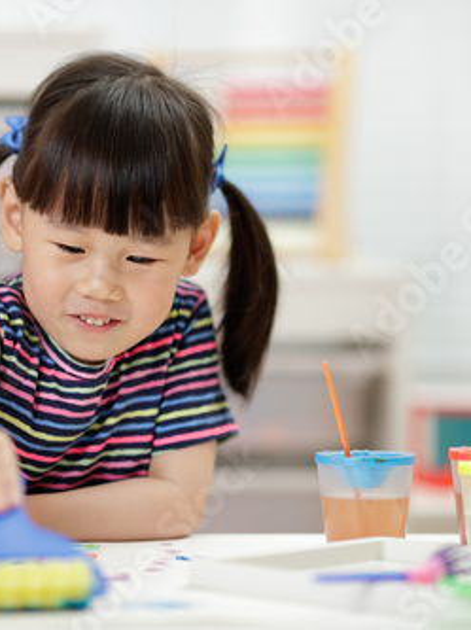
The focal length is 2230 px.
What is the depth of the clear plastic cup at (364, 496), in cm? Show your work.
Opposite edges: (315, 461), (414, 461)
Physical size ≈ 7.7 cm
Size in the image = 414 - 315 = 99 px
Depth = focal length × physical size / size in the image = 2230 × 7.7 / 99 = 173.4 cm
